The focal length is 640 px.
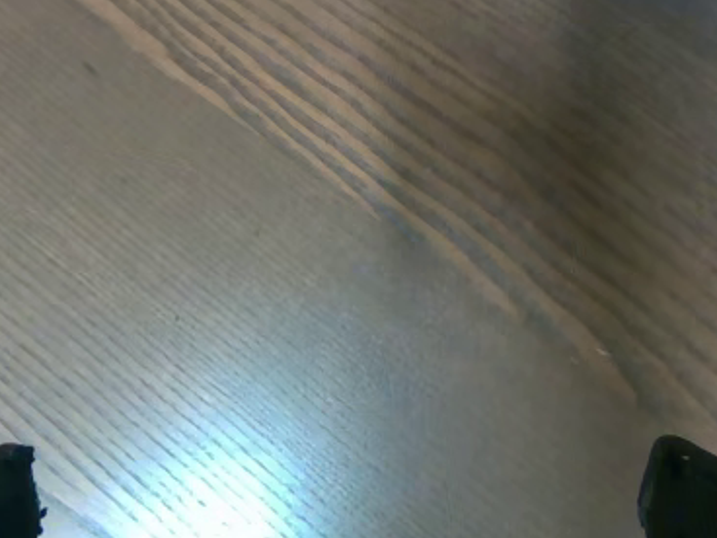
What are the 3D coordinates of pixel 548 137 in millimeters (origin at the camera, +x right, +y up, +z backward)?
(84, 59, -285)

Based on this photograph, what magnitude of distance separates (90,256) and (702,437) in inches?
11.10

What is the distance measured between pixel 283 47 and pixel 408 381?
0.161 meters

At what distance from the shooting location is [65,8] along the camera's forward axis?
0.943 ft

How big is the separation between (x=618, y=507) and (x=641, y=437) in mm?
32

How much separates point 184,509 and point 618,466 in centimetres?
19.1

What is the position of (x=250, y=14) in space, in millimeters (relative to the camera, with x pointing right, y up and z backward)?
(-50, 118, -287)

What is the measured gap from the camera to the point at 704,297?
283mm

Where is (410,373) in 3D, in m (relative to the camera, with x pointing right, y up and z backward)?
(0.022, -0.046, -0.281)

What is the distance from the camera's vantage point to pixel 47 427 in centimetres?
28.1

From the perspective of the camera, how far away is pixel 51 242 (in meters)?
0.284

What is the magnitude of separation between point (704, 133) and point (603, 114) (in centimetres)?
4.5

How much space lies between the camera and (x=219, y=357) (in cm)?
28.2

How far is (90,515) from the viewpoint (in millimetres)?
280

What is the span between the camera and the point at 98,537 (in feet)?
0.919

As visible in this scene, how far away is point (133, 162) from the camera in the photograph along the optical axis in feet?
0.935

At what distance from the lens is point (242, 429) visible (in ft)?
0.922

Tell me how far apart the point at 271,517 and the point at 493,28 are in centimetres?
24.0
